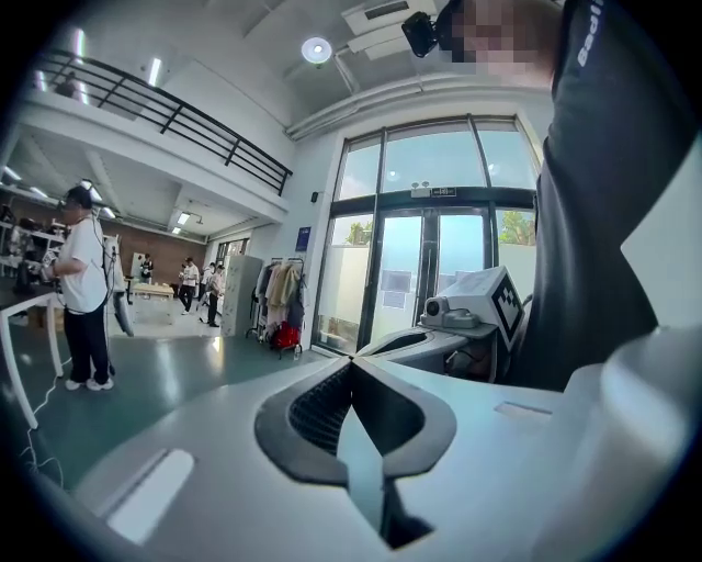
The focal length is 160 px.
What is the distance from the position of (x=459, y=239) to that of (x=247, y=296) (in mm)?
3756

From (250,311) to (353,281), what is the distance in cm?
223.6

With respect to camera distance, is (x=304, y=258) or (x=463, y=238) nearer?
(x=463, y=238)

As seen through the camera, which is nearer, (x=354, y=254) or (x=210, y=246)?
(x=354, y=254)

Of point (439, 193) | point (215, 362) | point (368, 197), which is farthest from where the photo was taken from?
point (368, 197)

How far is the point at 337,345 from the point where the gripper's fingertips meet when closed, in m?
2.708

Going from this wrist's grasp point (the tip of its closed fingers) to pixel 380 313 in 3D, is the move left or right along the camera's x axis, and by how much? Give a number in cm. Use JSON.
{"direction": "right", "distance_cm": 39.8}

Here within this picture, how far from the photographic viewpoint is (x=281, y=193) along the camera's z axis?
3.222 metres

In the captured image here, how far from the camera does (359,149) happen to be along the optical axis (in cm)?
283.5

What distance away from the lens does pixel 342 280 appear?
2687 millimetres

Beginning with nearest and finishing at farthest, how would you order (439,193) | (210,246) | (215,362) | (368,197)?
(215,362)
(439,193)
(368,197)
(210,246)

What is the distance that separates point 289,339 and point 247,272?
1.707 m

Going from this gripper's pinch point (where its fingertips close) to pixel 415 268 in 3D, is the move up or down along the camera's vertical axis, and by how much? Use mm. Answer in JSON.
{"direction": "up", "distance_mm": 192}

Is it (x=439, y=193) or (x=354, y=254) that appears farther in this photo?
(x=354, y=254)

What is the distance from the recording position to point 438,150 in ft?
6.824

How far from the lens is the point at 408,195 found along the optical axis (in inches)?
87.25

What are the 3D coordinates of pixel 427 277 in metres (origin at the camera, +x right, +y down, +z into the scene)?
(0.976, -0.021, 2.028)

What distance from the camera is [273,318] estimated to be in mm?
2396

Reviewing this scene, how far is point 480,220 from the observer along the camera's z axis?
1.761 metres

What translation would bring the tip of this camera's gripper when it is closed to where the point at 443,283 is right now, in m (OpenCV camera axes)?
(1.147, 0.008, 1.813)

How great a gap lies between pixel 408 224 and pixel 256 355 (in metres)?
2.889

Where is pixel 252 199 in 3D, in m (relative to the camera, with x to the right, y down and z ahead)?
(-1.721, -1.395, 2.503)

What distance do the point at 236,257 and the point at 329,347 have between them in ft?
8.861

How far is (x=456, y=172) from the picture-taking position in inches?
75.61

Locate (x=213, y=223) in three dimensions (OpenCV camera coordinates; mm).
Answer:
(-4075, -1642, 3956)

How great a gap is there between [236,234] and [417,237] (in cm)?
506.4

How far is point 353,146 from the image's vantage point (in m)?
2.923
